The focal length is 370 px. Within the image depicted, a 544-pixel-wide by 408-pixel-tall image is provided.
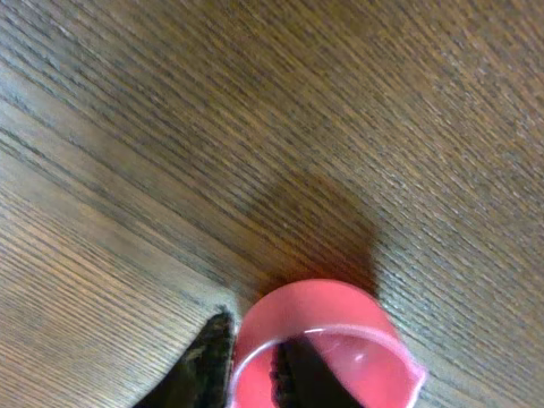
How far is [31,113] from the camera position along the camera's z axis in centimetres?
8.4

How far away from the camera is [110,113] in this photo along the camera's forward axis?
84 millimetres

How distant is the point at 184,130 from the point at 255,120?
1.7 cm

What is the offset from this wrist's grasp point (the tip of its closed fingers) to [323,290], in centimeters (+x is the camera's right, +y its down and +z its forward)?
(1.7, -1.1, 0.0)

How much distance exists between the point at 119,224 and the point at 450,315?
98mm

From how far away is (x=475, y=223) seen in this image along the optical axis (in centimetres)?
9.8

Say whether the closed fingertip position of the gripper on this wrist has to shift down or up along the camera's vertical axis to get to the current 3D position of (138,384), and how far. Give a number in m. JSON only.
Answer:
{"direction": "down", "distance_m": 0.026}

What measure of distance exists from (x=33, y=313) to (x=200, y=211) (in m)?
0.063

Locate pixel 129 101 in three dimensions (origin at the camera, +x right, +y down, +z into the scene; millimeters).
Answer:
(-33, -24, 83)

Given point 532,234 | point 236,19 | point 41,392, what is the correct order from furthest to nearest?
point 41,392
point 532,234
point 236,19

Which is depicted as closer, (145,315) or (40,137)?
(40,137)

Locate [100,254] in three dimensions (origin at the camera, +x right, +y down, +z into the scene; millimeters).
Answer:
(-47, 14, 99)

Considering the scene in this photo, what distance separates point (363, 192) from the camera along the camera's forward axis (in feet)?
0.306

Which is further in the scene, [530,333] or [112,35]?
[530,333]

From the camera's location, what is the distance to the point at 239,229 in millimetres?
97

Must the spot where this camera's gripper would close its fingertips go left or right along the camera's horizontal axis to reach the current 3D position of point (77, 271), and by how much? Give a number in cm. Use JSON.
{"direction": "left", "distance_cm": 5.1}

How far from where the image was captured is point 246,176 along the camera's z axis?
0.298 ft

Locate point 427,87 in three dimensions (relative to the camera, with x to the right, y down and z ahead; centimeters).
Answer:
(3.5, -2.6, 8.3)

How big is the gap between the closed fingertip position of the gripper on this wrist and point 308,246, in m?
0.027

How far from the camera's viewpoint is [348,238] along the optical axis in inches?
3.87

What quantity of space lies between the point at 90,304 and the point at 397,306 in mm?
90

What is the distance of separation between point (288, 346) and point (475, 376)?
81mm

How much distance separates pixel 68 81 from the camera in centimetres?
8.1

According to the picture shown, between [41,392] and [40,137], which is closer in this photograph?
[40,137]

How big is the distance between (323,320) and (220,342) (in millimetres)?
23

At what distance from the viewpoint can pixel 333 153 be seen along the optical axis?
0.089 metres

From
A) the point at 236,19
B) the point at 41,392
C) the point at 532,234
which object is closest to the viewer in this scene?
the point at 236,19
